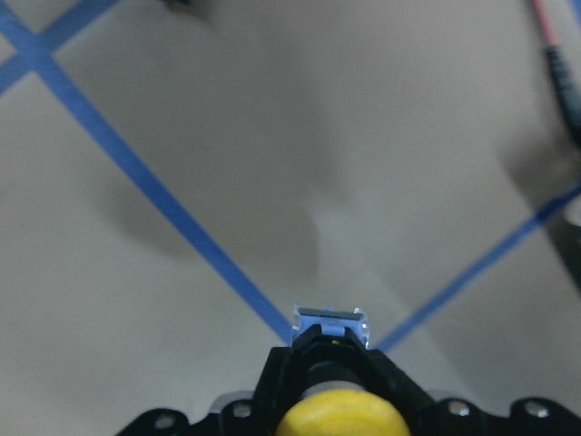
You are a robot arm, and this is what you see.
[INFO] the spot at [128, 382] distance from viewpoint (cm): 22.8
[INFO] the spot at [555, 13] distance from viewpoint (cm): 23.1
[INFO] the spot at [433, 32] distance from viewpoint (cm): 22.0
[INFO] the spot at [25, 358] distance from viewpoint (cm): 21.4
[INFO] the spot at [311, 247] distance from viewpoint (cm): 23.2
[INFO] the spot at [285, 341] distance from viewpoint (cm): 24.1
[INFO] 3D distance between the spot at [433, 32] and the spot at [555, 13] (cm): 7.4
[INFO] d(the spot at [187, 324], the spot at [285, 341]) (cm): 5.6
